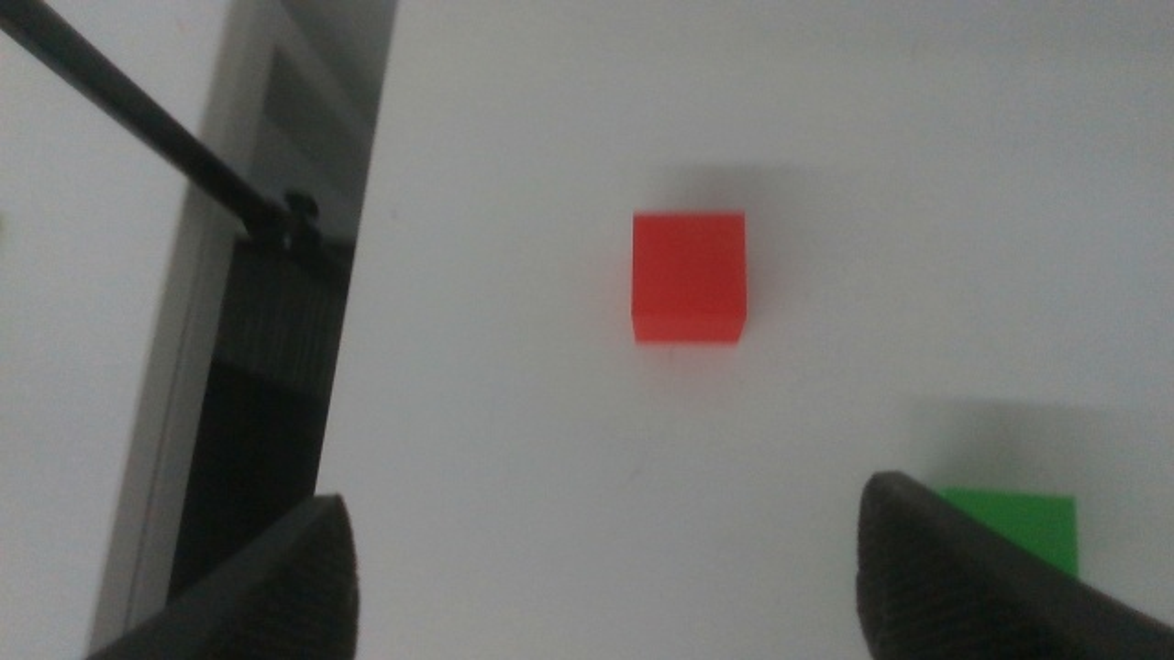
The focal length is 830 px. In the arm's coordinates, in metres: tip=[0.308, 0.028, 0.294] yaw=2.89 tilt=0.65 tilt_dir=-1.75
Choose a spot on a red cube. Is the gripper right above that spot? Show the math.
Red cube: pixel (692, 277)
Where the gripper would land: (638, 562)
Offset right in the image ~ 0.029 m
Offset up in the image ~ 0.116 m
Image right, in the arm's axes = (cos(yaw), sin(yaw)) = (cos(2.89), sin(2.89)) = (-0.969, 0.249)
Image up, in the arm's axes = (-sin(yaw), cos(yaw)) = (-0.249, -0.969)
Move = offset right * image right + offset up * image up = 0.029 * (-0.969, 0.249) + 0.116 * (-0.249, -0.969) = (-0.057, -0.105) m
Target = tip + move = (0.308, 0.028) + (-0.057, -0.105) = (0.251, -0.077) m
Length of the move = sqrt((-0.057)**2 + (-0.105)**2) = 0.119 m
Lined up (within 0.02 m)? 0.119 >= 0.02, so no
